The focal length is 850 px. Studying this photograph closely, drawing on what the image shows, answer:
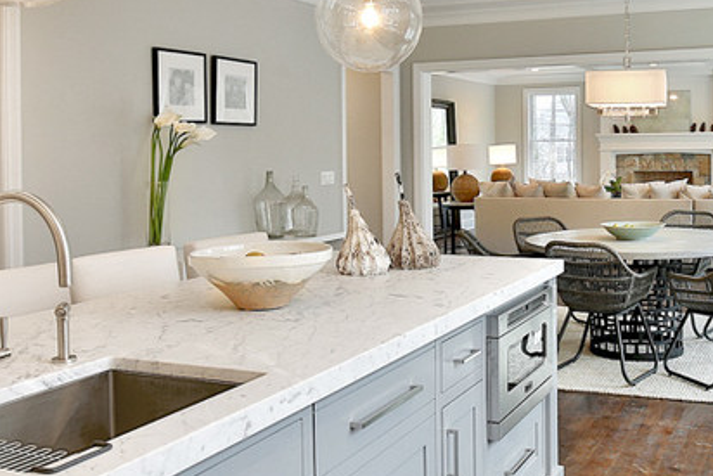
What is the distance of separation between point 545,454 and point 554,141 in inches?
429

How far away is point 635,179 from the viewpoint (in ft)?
41.8

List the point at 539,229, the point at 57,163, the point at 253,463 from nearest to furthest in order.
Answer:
the point at 253,463 < the point at 57,163 < the point at 539,229

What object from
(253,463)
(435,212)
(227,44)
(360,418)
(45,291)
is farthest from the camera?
(435,212)

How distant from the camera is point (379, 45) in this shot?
9.53ft

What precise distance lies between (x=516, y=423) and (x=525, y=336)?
0.91 ft

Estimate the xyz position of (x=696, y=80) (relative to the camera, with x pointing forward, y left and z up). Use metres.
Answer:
(12.41, -5.25, 2.42)

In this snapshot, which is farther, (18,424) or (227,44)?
(227,44)

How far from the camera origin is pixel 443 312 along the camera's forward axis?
2.18 m

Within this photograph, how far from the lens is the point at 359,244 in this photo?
115 inches

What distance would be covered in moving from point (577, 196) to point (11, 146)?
18.5ft

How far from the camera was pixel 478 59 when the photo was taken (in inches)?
301

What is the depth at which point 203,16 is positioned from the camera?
224 inches

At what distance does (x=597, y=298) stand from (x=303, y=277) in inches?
112

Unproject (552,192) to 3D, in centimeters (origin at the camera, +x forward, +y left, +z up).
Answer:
(874, -207, 47)

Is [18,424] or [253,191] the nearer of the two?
[18,424]

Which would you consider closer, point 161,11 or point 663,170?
point 161,11

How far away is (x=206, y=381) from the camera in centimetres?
174

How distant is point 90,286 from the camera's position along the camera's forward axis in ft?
9.73

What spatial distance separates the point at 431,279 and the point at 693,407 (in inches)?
88.0

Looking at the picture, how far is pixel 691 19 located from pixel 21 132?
5.13m

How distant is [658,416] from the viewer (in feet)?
13.6

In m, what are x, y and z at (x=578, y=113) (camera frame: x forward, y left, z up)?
(13.16, -3.56, 1.99)
